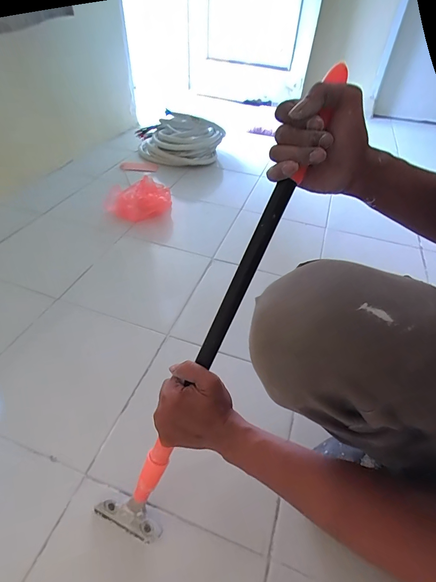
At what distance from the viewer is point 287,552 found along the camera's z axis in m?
0.44

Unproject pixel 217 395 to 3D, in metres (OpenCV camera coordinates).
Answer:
(-0.001, 0.124, 0.368)

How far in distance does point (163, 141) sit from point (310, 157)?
3.562 ft

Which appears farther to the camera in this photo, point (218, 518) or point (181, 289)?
point (181, 289)

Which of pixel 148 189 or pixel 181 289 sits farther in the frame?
pixel 148 189

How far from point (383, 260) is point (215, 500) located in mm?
885

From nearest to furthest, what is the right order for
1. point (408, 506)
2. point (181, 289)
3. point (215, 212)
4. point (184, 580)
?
point (408, 506) < point (184, 580) < point (181, 289) < point (215, 212)

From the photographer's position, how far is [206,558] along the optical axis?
433 millimetres

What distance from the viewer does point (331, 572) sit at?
42.9 cm

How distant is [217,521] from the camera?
0.46 metres

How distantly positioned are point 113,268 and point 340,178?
0.67m

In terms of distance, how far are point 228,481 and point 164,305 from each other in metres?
0.45

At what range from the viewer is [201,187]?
1295 mm

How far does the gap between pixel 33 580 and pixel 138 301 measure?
1.771 ft

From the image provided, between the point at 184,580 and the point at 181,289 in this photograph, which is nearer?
the point at 184,580

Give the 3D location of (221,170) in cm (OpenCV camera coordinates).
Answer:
(1.5, -52.6, 135.1)

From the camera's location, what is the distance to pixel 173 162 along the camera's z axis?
127.4 centimetres

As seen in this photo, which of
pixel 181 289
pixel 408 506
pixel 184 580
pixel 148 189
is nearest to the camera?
pixel 408 506

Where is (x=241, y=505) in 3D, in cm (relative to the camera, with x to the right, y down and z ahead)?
(3.6, 33.0, 47.4)

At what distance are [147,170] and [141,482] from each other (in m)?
1.15

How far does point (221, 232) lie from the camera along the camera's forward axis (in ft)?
4.70

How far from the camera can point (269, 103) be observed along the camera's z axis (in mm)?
1921

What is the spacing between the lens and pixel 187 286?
85.2 centimetres
